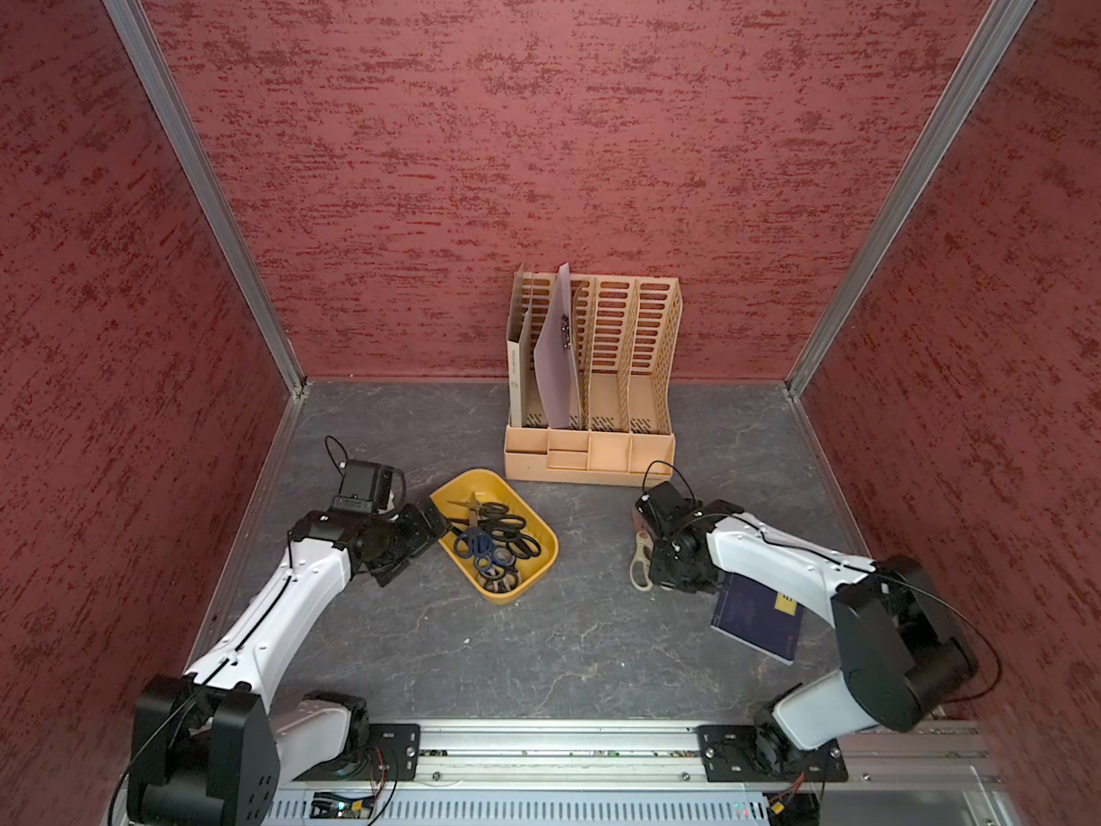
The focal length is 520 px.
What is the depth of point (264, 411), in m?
1.138
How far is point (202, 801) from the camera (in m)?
0.405
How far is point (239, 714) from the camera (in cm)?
39.8
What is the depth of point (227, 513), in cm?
100.5
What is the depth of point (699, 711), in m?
0.797
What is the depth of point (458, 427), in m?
1.155
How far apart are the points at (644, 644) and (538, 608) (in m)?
0.182
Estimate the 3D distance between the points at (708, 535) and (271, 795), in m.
0.512
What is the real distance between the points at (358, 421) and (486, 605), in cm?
51.1
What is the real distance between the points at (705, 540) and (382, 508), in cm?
41.3
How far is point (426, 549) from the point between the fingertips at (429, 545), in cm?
9.6
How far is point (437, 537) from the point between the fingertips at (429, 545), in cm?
9.8
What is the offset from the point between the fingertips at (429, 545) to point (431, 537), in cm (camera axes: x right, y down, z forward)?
2.1, -3.4, -9.7
